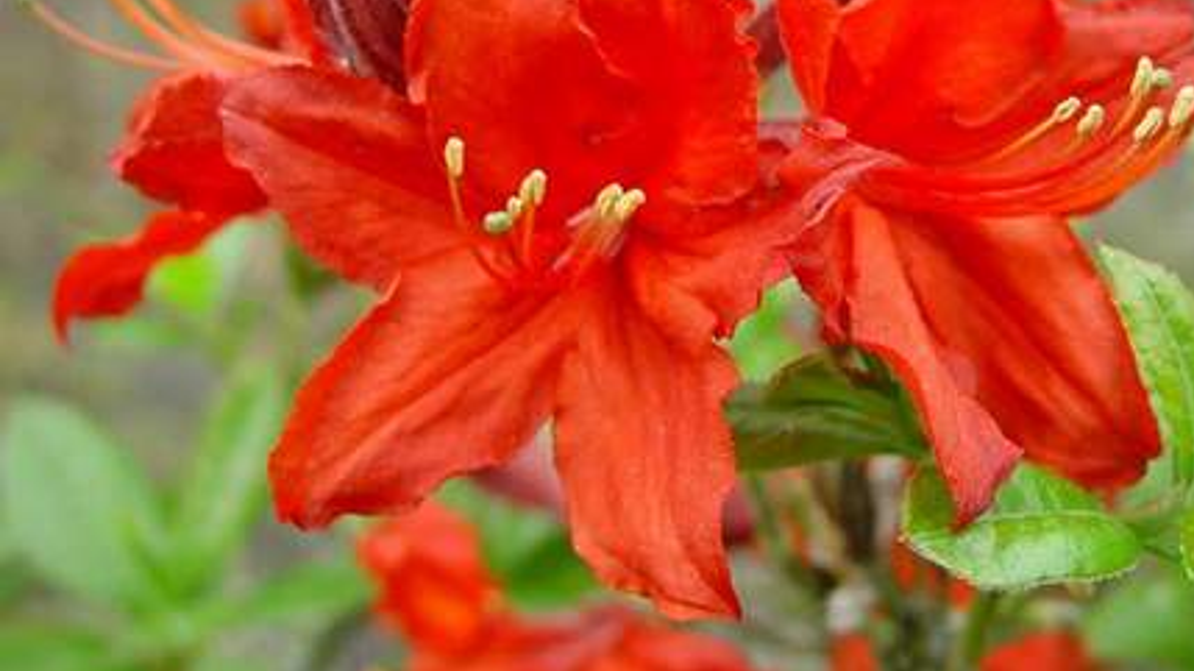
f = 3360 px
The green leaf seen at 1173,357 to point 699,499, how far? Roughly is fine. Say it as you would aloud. Fifty millimetres.
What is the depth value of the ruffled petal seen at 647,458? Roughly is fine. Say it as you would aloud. Three hundred twenty-eight millimetres.
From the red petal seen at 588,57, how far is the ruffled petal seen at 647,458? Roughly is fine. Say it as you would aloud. Forty millimetres.
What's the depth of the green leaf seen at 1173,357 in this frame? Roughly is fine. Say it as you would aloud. Three hundred thirty-three millimetres.
